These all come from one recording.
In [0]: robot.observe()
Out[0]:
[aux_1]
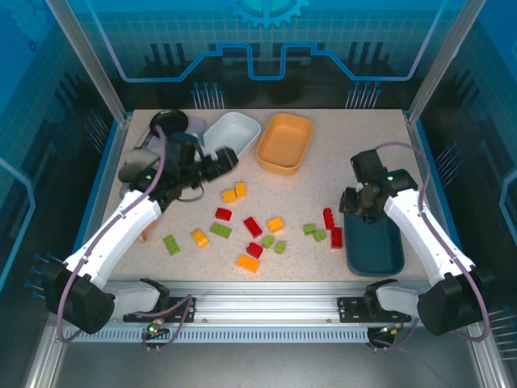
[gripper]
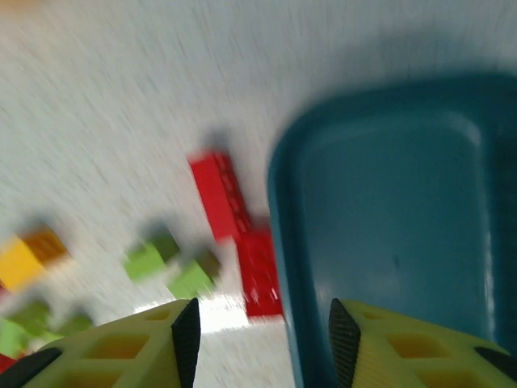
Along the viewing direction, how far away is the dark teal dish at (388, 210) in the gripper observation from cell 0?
23.7 cm
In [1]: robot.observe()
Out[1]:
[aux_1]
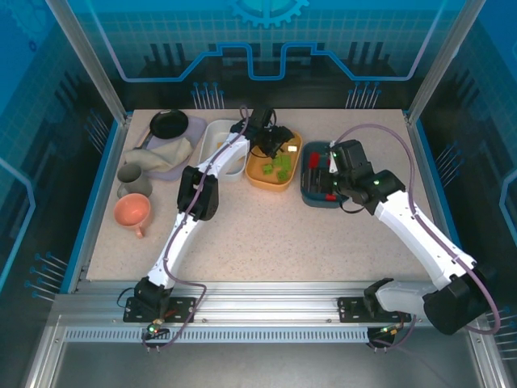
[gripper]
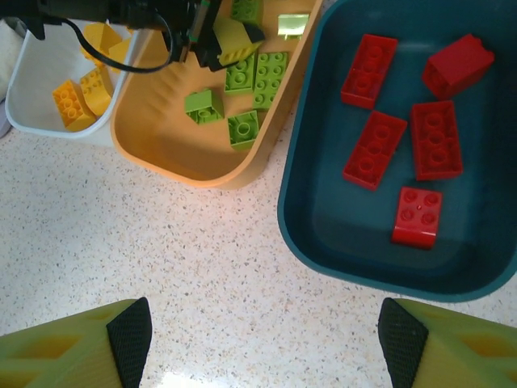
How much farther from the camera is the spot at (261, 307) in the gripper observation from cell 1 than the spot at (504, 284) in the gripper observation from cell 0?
7.0 cm
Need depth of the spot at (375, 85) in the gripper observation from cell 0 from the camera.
22.7 cm
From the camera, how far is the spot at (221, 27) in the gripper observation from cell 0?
23.4 cm
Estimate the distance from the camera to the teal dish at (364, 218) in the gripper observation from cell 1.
28.6 cm
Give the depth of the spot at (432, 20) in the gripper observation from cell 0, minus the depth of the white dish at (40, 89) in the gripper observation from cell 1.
-17.7 cm
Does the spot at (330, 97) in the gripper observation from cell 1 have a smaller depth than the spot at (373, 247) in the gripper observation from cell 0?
no
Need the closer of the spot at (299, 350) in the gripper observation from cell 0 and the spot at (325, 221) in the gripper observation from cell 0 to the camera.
the spot at (299, 350) in the gripper observation from cell 0
